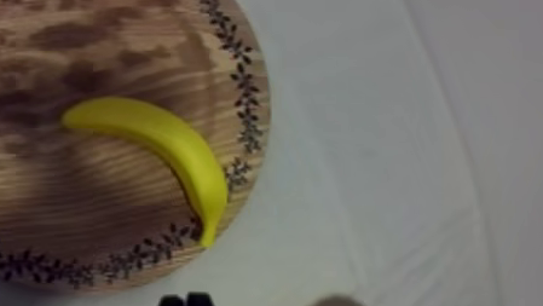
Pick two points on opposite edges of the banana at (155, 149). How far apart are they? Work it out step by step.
Actual span ≈ 12.4 cm
Edge pixels: (97, 99), (224, 210)
Span in the image = √((224 - 97)² + (210 - 99)²) = 169 px
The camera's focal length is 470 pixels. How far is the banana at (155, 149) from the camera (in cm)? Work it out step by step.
Distance from the camera = focal length × actual span / span in the image = 470 × 12.4 / 169 = 34.5 cm
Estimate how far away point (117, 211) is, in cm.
35.4
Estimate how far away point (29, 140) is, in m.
0.34
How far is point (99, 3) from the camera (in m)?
0.35
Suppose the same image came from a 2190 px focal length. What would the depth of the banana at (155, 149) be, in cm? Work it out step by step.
Distance from the camera = focal length × actual span / span in the image = 2190 × 12.4 / 169 = 160.7 cm
